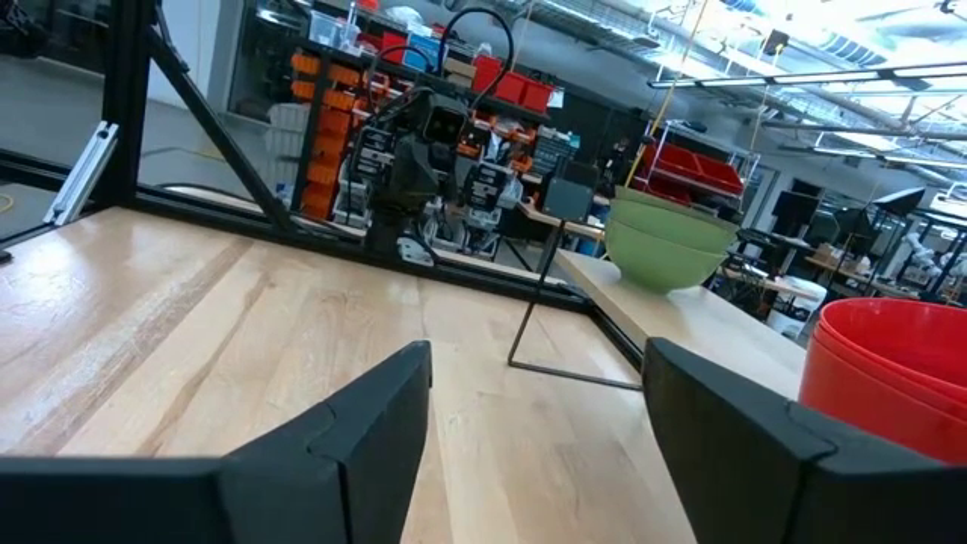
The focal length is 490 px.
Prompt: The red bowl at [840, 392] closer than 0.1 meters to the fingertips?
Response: No

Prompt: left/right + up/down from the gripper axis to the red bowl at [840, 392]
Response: 0.159 meters to the right and 0.079 meters down

